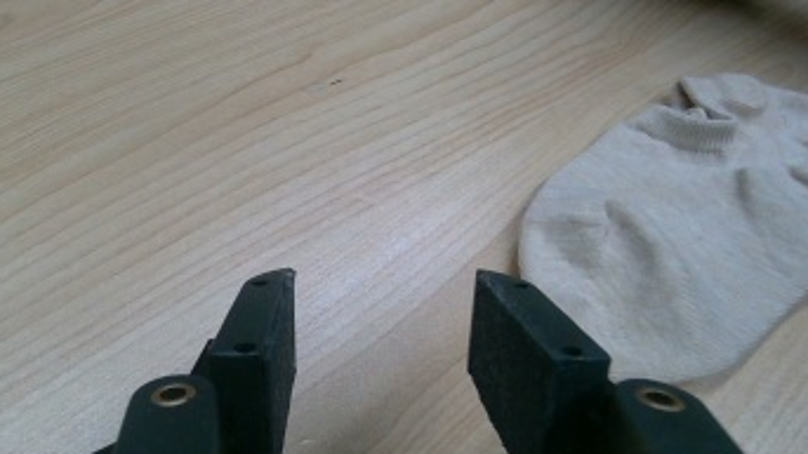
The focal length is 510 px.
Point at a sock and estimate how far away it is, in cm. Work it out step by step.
Position in the image: (677, 248)
Edges: (621, 126), (788, 314)
Span in pixels = sqrt((788 - 621)^2 + (314 - 126)^2) = 251 px
True span ≈ 8.8 cm
Depth = focal length * true span / span in pixels = 510 * 8.8 / 251 = 17.9 cm
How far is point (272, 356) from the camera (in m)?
0.076
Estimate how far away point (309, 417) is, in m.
0.136
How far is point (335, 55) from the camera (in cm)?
22.1
